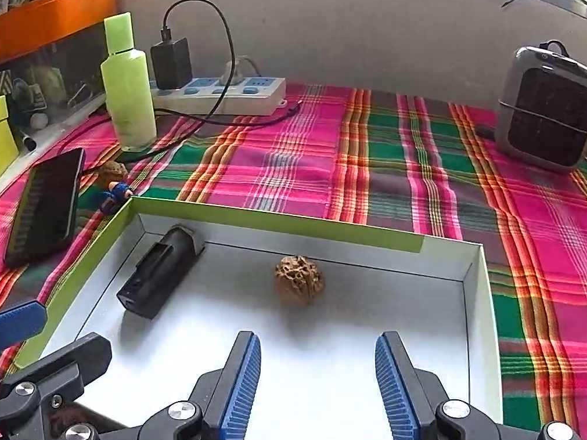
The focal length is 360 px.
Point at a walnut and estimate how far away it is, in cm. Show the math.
Position in the image: (299, 280)
Endpoints: (299, 256), (299, 304)
Size in pixels = 304 - 256 = 48 px
Real size: about 2.8 cm
Distance = focal length * real size / size in pixels = 360 * 2.8 / 48 = 21.0 cm
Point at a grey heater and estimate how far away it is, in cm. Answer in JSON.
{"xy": [550, 103], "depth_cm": 29.1}
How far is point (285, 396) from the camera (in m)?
0.173
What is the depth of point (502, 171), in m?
0.335
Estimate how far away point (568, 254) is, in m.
0.249
